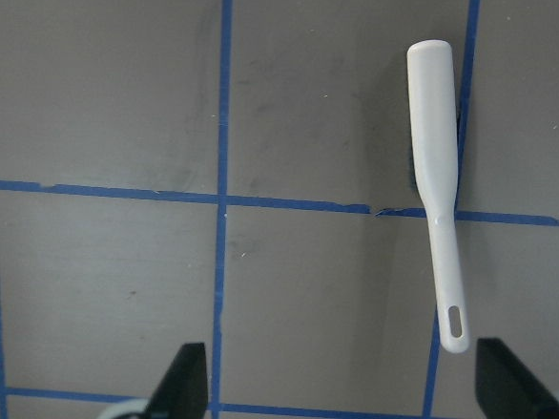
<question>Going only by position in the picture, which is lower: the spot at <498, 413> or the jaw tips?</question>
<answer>the spot at <498, 413></answer>
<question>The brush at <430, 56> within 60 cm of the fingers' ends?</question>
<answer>yes</answer>
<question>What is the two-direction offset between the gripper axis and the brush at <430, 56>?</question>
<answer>9.3 cm right, then 15.0 cm up</answer>
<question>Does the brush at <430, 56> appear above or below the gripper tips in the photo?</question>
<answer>above</answer>
